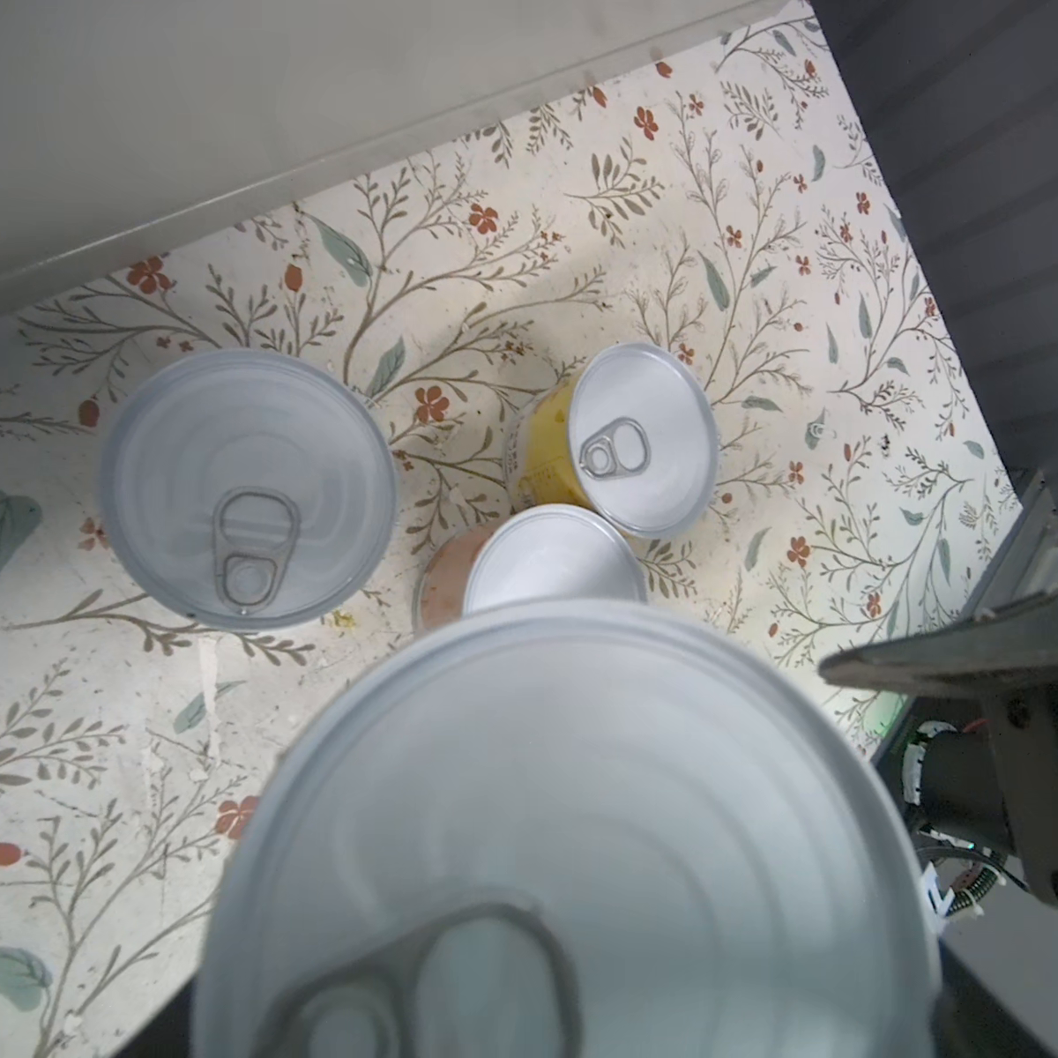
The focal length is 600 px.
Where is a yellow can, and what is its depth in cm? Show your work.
Location: (610, 446)
Edges: (598, 512), (638, 342)
Apparent size = sqrt((638 - 598)^2 + (512 - 342)^2) = 175 px
Physical size: about 6.9 cm
Depth = focal length * physical size / apparent size = 600 * 6.9 / 175 = 23.7 cm
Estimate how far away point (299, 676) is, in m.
0.22
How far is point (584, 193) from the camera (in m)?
0.31
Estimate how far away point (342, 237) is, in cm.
24.6
